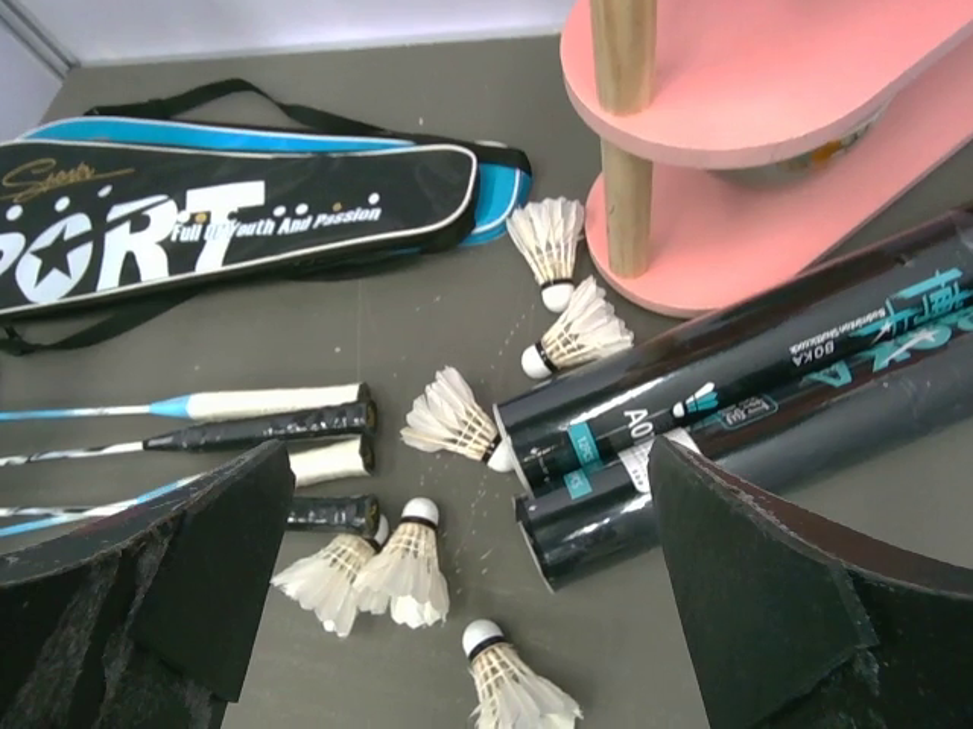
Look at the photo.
1. Is the right half of the image free of the black tube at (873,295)?
1: yes
2: no
2
2. To slide the black tube away from the centre of the photo, which side of it should you push on, left or right?
1: left
2: right
1
